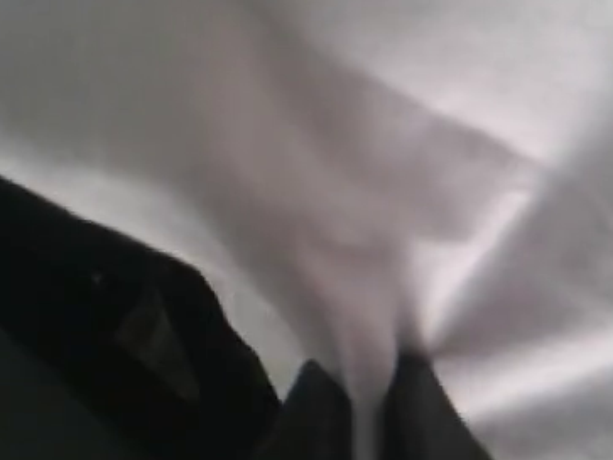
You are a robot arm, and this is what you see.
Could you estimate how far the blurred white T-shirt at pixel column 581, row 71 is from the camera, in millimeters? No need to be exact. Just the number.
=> 106
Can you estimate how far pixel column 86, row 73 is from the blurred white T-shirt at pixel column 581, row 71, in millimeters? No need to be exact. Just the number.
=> 66
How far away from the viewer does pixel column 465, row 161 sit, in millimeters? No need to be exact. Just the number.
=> 113
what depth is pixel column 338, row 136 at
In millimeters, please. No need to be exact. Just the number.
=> 113
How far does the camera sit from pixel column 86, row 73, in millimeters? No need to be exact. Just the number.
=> 115
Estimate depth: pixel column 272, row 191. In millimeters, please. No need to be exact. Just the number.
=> 118
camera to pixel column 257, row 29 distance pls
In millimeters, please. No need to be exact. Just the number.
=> 108
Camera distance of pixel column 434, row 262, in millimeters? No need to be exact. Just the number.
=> 119
